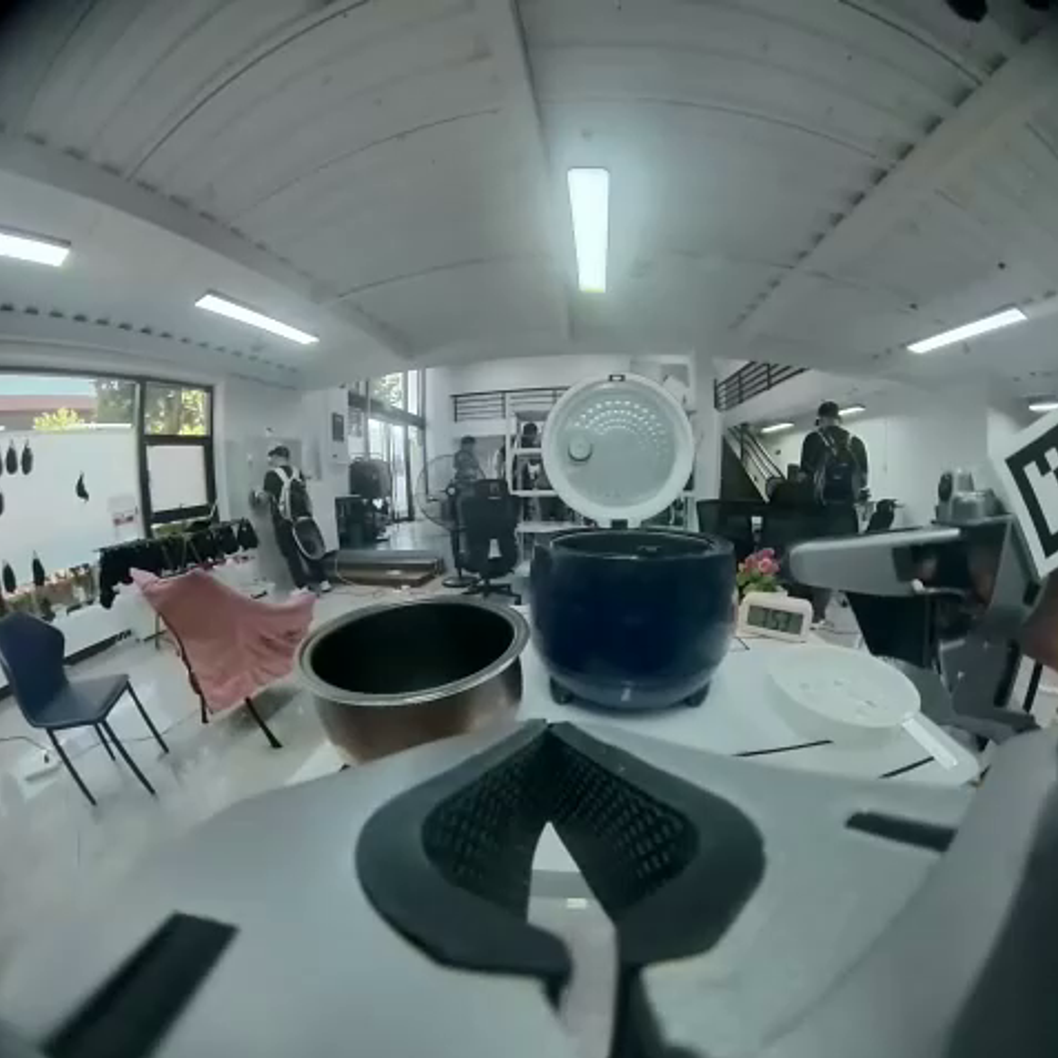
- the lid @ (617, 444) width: 26.6 centimetres
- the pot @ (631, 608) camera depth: 36.2 centimetres
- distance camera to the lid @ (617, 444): 56.3 centimetres
